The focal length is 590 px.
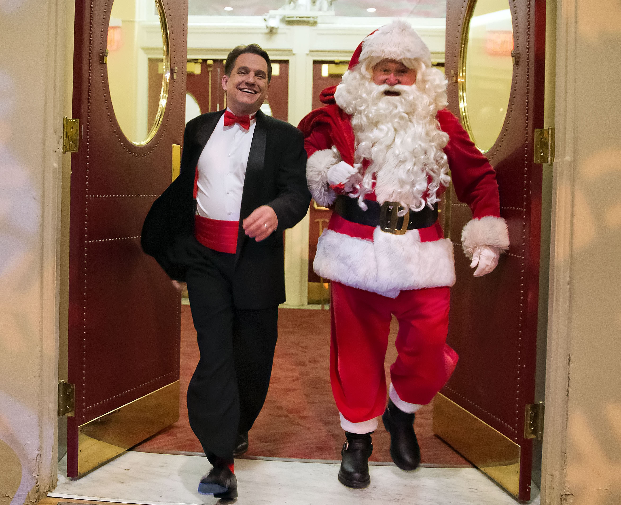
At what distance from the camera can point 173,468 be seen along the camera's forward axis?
2.36 meters

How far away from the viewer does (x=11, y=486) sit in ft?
7.09

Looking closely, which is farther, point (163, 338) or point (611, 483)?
point (163, 338)

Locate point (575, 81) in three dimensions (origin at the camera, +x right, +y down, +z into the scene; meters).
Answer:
(0.91, -0.59, 2.03)

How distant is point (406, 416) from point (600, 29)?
5.22ft

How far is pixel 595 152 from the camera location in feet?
6.69

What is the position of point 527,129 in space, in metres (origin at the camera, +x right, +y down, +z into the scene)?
(0.78, -0.44, 2.13)

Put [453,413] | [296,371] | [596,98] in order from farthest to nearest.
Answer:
[296,371]
[453,413]
[596,98]

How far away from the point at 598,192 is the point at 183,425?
6.79 feet

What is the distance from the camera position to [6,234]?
214cm

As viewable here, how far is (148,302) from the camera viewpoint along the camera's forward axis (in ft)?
8.60

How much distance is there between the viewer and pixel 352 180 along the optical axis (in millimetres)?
2172

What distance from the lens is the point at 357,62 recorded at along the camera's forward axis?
2295mm

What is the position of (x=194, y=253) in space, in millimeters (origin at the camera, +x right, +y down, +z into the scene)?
(-426, 2, 2174)

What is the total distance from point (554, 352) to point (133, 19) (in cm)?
243

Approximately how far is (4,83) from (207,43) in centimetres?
407

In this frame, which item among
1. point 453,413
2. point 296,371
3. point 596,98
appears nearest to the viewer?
point 596,98

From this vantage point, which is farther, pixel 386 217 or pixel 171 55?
pixel 171 55

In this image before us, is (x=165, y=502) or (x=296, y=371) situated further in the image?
(x=296, y=371)

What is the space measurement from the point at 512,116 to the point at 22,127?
1.80m

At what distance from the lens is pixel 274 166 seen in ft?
7.11

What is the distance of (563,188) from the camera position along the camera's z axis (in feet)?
6.72

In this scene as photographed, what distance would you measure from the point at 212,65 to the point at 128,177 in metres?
3.88
